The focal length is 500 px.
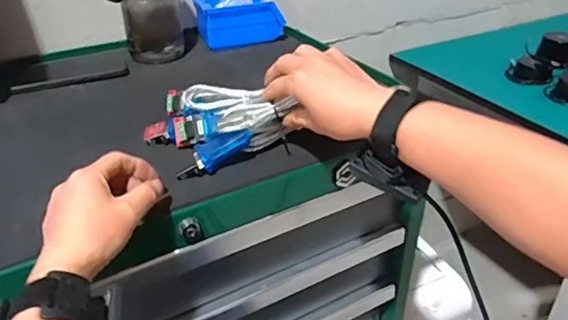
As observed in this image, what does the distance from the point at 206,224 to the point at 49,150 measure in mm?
217

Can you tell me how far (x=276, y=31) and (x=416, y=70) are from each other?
413 millimetres

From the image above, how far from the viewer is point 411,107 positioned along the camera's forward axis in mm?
400

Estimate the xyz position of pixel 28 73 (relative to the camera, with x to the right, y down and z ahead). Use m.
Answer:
(-0.405, -0.137, 0.776)

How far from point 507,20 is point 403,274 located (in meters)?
0.939

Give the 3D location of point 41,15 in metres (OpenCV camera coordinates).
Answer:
(-0.382, -0.228, 0.772)

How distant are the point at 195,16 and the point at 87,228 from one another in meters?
0.594

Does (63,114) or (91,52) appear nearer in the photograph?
(63,114)

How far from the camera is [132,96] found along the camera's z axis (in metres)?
0.664

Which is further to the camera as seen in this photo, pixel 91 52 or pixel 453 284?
pixel 453 284

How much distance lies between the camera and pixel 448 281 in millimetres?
1057

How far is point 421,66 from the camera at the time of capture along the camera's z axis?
1110 mm

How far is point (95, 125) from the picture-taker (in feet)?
2.007

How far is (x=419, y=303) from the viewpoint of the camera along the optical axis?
1006 mm

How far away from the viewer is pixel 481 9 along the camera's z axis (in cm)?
130.1

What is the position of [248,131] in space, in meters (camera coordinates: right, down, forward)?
(-0.036, -0.029, 0.506)

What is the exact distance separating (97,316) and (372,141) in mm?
253

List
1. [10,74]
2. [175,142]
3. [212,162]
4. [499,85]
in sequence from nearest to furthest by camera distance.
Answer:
[212,162], [175,142], [10,74], [499,85]

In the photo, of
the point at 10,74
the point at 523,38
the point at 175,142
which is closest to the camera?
the point at 175,142

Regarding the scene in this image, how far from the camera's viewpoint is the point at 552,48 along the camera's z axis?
3.492 feet

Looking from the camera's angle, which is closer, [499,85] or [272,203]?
[272,203]

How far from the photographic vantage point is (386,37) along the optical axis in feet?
3.976

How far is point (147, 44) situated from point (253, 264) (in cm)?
39.2
